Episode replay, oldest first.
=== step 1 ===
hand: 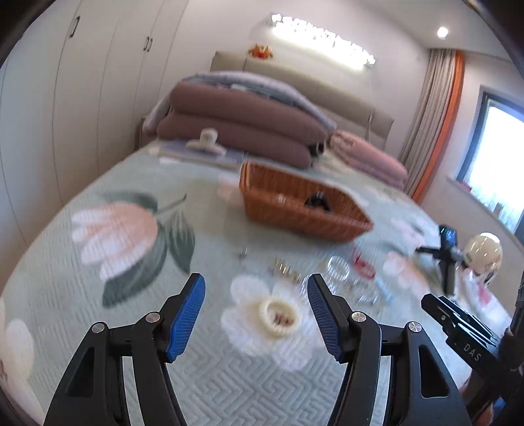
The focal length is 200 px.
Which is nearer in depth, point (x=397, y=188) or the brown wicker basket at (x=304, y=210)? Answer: the brown wicker basket at (x=304, y=210)
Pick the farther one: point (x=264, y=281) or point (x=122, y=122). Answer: point (x=122, y=122)
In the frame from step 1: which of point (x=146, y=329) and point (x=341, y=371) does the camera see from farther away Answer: point (x=341, y=371)
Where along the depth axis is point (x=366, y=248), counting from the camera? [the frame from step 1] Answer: 42.4cm
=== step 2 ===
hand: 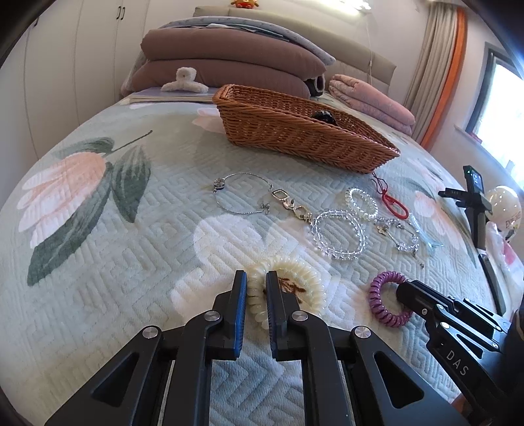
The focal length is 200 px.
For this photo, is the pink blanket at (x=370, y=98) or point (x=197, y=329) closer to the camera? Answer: point (x=197, y=329)
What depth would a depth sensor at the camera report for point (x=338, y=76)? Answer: 117.6cm
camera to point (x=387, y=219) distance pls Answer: 21.8cm
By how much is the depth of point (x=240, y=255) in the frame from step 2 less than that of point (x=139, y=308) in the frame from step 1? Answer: 3.9cm
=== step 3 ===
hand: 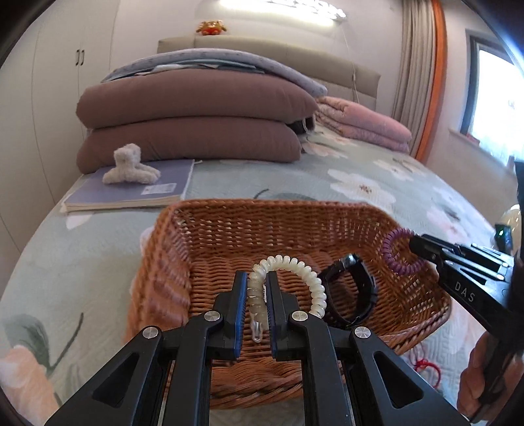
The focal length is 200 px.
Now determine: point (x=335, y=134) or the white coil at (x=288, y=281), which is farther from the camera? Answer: point (x=335, y=134)
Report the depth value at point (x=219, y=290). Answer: 18.7cm
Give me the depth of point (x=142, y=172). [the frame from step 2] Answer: 18.6cm
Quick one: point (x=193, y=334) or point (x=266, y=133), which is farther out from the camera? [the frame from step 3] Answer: point (x=266, y=133)
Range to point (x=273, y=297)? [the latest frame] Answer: 9.1cm
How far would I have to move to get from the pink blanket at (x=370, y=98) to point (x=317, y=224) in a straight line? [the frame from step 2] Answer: 133.8cm
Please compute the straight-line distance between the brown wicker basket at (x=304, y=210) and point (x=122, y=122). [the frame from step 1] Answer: 157.9cm
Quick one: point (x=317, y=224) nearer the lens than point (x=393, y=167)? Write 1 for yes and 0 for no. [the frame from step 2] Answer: 1
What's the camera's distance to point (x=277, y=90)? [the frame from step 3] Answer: 41.8cm
